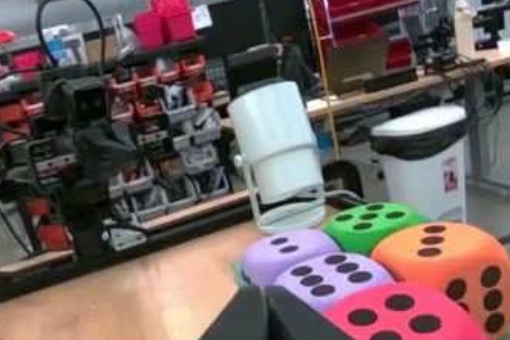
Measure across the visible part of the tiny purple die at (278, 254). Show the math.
True span ≈ 7.7 cm
Endpoints: (244, 272), (322, 233)
Apparent span = sqrt((322 - 244)^2 + (272 - 233)^2) = 87 px
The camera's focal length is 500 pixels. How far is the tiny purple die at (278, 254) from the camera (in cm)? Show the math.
Distance = focal length * true span / apparent span = 500 * 7.7 / 87 = 44.3 cm
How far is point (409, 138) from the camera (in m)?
2.205
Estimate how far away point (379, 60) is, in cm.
256.7
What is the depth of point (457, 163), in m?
2.304
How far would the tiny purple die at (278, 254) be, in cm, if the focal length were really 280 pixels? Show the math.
Distance = focal length * true span / apparent span = 280 * 7.7 / 87 = 24.8 cm
